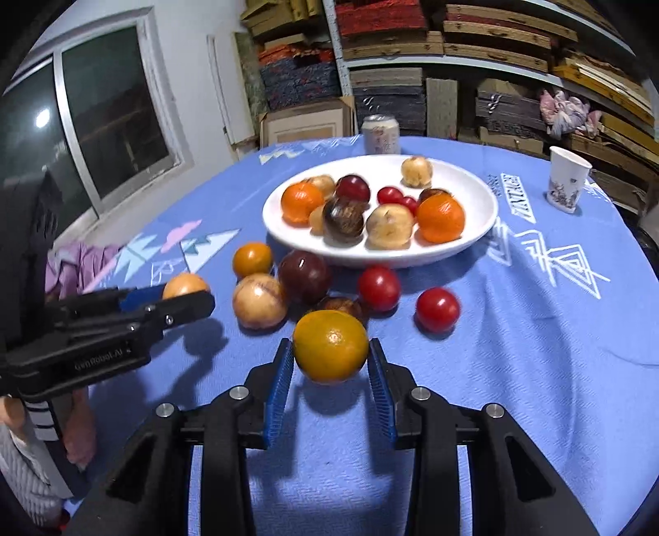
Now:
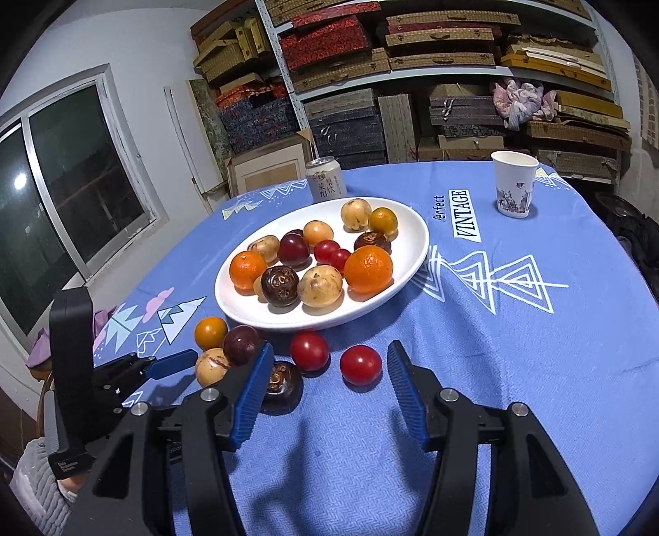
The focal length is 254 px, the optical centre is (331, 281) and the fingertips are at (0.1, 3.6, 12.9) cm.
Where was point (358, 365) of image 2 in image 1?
[437, 308]
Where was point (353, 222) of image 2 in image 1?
[414, 177]
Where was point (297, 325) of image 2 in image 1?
[370, 257]
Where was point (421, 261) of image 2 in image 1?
[492, 223]
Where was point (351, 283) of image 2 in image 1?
[424, 228]
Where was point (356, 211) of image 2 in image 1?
[419, 167]
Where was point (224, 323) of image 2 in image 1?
[270, 251]
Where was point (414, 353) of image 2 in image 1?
[487, 308]
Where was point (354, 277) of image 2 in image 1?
[428, 222]
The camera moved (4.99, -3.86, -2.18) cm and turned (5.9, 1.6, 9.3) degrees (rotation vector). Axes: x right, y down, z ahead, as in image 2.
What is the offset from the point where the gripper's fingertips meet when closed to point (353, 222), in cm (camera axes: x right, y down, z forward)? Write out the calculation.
Match in image 1: (414, 177)
Lens distortion: too large to triangulate
Estimated depth ≈ 33.5 cm
Right of the camera ≈ 3.0 cm
Down from the camera ≈ -8.0 cm
Offset = (right, down, depth) - fingertips = (3.0, -8.0, 33.5) - (0.1, 3.6, 12.9) = (2.9, -11.6, 20.6) cm
Is that point where the fingertips would close? no
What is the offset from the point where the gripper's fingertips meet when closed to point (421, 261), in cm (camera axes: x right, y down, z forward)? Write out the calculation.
Match in image 1: (492, 223)
Lens distortion: too large to triangulate
Estimated depth ≈ 22.0 cm
Right of the camera ≈ 8.2 cm
Down from the camera ≈ -1.8 cm
Offset = (right, down, depth) - fingertips = (8.2, -1.8, 22.0) - (0.1, 3.6, 12.9) = (8.1, -5.4, 9.1) cm
Is that point where the fingertips would close? no
